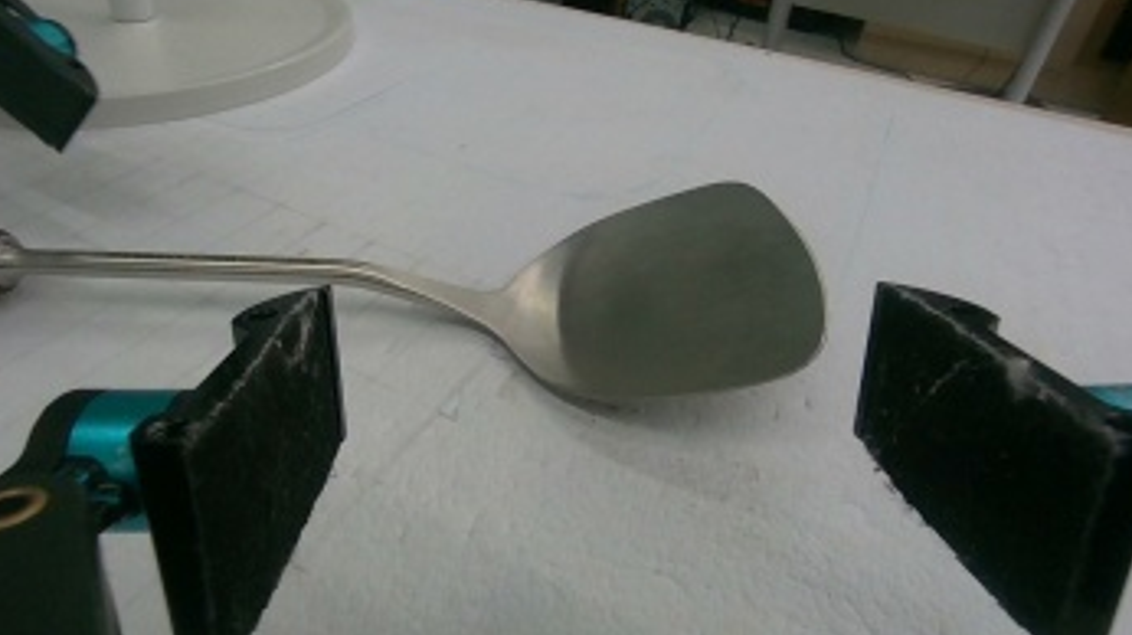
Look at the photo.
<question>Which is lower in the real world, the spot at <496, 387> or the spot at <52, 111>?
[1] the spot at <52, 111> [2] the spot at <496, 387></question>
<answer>[2]</answer>
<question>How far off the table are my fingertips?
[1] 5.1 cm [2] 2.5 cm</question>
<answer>[1]</answer>
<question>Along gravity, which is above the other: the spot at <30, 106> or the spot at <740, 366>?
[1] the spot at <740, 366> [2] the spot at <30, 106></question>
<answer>[2]</answer>
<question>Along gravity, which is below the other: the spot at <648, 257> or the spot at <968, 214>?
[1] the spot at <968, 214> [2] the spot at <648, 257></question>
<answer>[1]</answer>
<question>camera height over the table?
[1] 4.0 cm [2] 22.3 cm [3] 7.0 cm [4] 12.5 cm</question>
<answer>[4]</answer>
